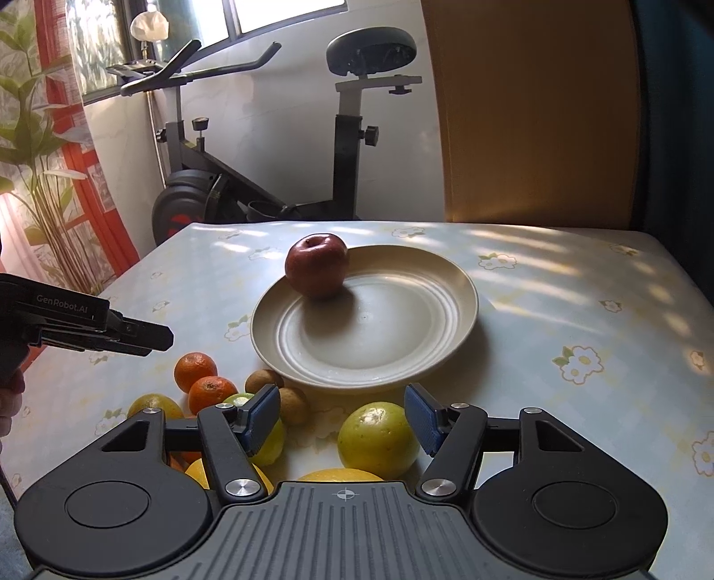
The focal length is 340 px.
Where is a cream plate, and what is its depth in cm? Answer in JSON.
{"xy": [401, 330], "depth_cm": 28.0}
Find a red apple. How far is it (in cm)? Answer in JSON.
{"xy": [317, 265], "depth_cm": 30.0}
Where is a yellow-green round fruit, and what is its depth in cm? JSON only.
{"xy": [377, 439], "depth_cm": 16.7}
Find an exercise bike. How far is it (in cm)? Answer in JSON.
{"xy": [346, 160], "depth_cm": 78.5}
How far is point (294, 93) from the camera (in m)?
0.96
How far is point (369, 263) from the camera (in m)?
0.36
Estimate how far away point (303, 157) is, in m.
1.11
